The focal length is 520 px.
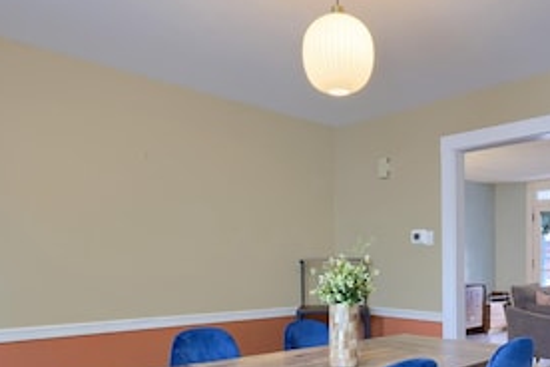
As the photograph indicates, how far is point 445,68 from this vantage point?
3.72 metres

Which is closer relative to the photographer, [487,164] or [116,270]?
[116,270]

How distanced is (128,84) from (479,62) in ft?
8.21

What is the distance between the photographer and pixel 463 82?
3959mm

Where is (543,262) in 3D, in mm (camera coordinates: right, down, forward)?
(4784, 1383, 8543)

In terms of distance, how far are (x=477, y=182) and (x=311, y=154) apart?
5.16m

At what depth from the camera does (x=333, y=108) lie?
15.7 ft

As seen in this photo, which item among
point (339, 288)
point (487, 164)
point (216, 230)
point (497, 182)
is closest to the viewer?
point (339, 288)

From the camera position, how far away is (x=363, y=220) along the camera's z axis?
4.95 meters

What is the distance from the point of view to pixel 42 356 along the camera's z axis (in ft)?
11.9

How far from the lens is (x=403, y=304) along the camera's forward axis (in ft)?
14.7

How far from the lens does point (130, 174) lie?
4.12 m

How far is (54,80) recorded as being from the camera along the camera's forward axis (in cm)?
393

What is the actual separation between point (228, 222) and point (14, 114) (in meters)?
1.62

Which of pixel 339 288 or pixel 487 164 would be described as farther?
pixel 487 164

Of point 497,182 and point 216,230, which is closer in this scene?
point 216,230

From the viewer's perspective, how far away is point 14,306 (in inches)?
141

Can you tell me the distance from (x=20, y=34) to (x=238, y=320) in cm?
247

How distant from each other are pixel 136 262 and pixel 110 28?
1572mm

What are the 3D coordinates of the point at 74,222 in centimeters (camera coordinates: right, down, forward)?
(-131, 31, 386)

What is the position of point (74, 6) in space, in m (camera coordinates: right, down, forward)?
(-1.04, -0.92, 3.31)

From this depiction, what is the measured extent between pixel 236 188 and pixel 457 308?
6.97 ft

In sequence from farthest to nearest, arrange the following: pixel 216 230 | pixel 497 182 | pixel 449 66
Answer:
1. pixel 497 182
2. pixel 216 230
3. pixel 449 66
